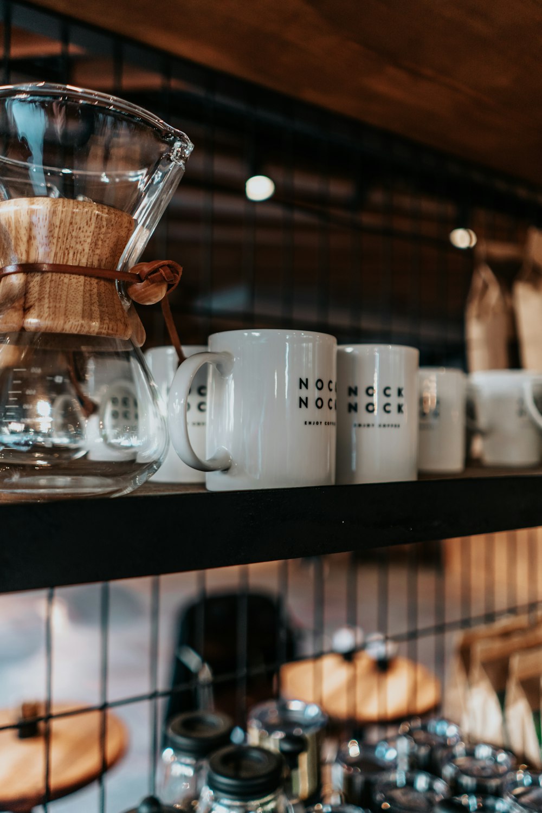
Prompt: The jar with black lid @ (x=190, y=755) is how far from the camera? Use centimeters.
Response: 82.4

Prompt: Can you tell how far the blurred brown paper packaging @ (x=491, y=307) is from the camera? Use centimeters.
Response: 100.9

Prompt: quick q: the black jar lid @ (x=245, y=772) farther from cam than the glass jar @ (x=294, y=724)? Yes or no?
Response: No

